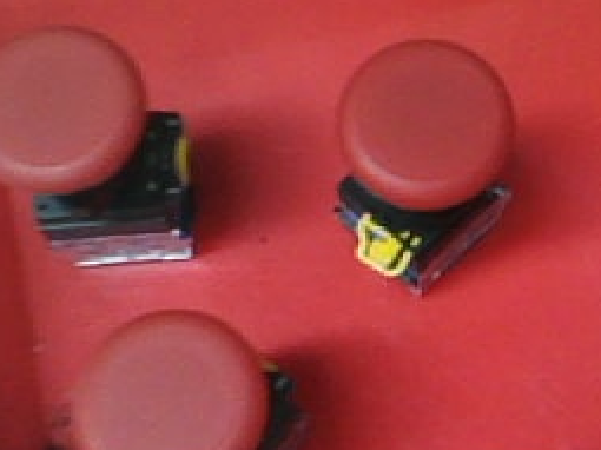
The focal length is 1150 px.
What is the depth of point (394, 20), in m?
0.338
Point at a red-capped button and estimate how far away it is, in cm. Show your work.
Location: (53, 116)
Opposite edges: (55, 29), (55, 192)
Size in the image = 192 - 29 = 163 px
Physical size ~ 3.7 cm
Depth = focal length * physical size / size in the image = 1150 * 3.7 / 163 = 26.1 cm
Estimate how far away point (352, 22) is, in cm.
33.8
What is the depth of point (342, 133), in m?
0.247
